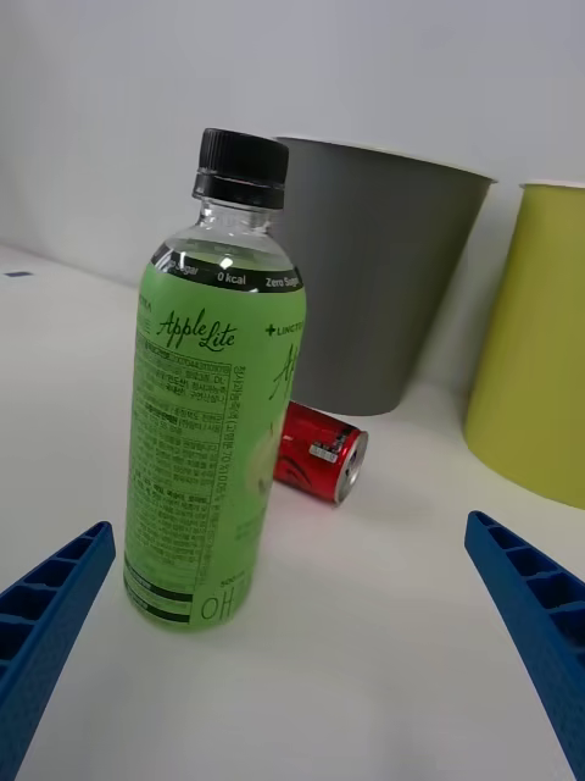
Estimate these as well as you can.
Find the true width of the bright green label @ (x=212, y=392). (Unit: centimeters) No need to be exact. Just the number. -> 6
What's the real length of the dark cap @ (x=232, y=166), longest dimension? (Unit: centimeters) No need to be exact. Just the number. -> 3
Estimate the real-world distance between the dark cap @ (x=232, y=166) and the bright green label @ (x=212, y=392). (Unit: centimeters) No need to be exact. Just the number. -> 7
